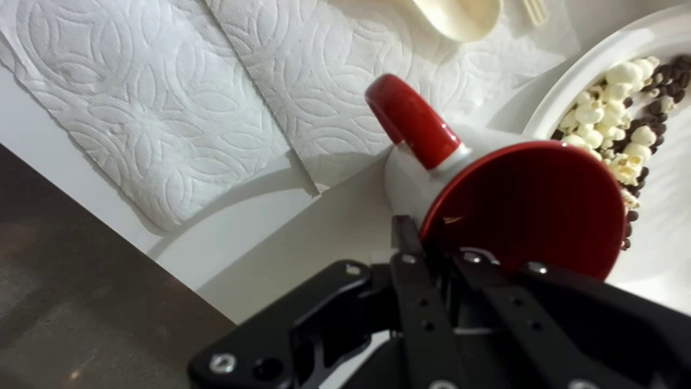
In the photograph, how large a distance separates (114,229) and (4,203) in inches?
38.52

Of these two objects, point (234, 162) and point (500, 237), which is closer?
point (500, 237)

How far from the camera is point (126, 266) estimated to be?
103.9cm

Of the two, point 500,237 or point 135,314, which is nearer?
point 500,237

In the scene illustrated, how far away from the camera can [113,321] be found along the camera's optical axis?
42.68 inches

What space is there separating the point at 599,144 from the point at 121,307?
46.40 inches

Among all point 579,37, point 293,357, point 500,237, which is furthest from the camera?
point 579,37

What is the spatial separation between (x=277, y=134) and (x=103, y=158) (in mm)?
102

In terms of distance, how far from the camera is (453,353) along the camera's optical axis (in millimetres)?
78

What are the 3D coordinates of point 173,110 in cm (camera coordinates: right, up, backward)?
(-10.0, 5.0, -22.6)

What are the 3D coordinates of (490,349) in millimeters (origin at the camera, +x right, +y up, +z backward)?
(32, -35, -90)

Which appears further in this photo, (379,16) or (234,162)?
(234,162)

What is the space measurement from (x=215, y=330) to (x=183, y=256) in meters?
0.975

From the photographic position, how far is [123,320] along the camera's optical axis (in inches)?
42.80

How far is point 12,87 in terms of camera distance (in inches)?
8.51

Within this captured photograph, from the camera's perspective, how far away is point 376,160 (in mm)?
249

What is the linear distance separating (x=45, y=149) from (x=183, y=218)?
8.5 centimetres

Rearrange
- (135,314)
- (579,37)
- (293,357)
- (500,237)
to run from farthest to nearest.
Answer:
1. (135,314)
2. (579,37)
3. (500,237)
4. (293,357)

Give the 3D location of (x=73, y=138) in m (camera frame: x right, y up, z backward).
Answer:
(-0.157, 0.034, -0.228)

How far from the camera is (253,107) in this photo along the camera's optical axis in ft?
0.759

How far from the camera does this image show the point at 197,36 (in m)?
0.216

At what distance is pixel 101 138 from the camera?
0.749ft

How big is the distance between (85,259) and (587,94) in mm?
1156
